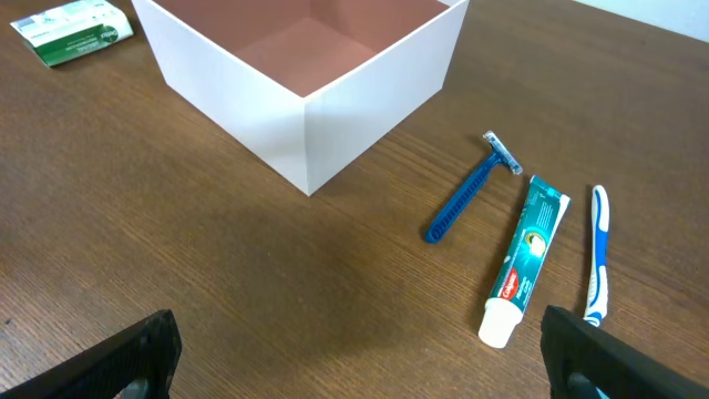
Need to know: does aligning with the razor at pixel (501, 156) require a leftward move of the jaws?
no

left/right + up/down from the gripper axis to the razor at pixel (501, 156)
right: 126 millimetres, down: 24 millimetres

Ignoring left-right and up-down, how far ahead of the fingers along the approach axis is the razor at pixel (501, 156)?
222 millimetres

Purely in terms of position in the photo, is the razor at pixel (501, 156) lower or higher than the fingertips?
higher

